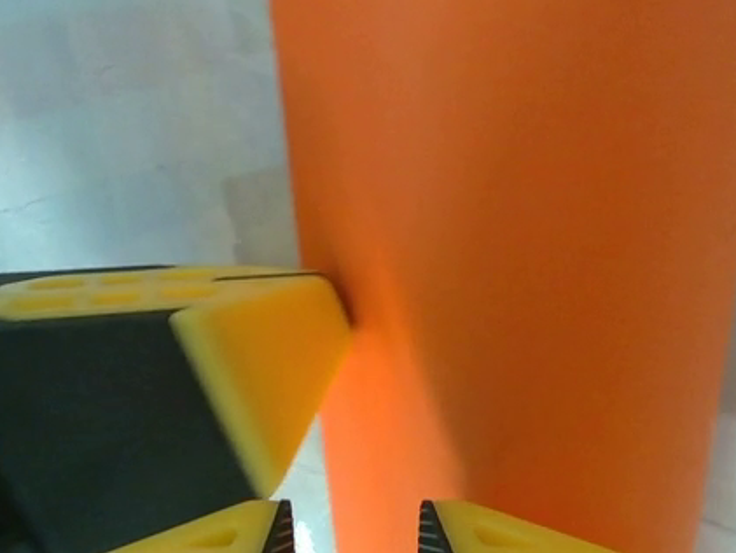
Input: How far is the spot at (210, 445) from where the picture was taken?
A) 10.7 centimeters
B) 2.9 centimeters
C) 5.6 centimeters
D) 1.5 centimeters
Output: A
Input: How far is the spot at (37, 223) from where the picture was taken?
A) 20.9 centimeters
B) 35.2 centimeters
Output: A
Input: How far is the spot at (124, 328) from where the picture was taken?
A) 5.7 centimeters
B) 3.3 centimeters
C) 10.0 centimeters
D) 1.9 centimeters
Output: C
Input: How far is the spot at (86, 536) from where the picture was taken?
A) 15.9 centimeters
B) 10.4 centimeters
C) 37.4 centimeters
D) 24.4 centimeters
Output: B
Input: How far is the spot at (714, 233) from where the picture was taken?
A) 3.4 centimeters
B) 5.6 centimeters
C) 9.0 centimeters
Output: C
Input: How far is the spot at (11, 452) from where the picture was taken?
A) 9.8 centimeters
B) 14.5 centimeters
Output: A
